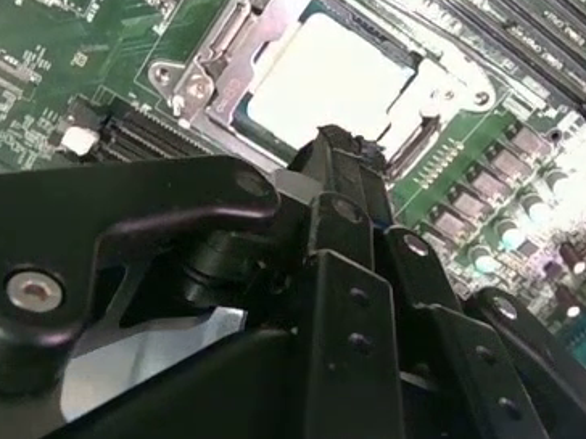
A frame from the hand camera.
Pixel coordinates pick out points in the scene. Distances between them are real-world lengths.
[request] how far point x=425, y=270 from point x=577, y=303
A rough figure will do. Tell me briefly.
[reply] About 16 centimeters apart.
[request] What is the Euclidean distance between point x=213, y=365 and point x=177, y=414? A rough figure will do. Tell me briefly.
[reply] Roughly 1 centimeter in a straight line.
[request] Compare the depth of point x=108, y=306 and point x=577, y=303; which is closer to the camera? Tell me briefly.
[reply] That's point x=108, y=306.
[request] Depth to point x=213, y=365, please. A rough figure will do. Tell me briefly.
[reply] Roughly 8 centimeters from the viewpoint.
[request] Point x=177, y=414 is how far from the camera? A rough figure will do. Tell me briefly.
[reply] The camera is 7 centimeters from point x=177, y=414.
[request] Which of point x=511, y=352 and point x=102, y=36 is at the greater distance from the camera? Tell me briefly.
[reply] I think point x=102, y=36.
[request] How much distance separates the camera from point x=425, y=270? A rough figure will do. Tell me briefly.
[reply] 12 centimeters, roughly.
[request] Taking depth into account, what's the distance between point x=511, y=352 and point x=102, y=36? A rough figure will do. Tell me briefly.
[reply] My estimate is 16 centimeters.
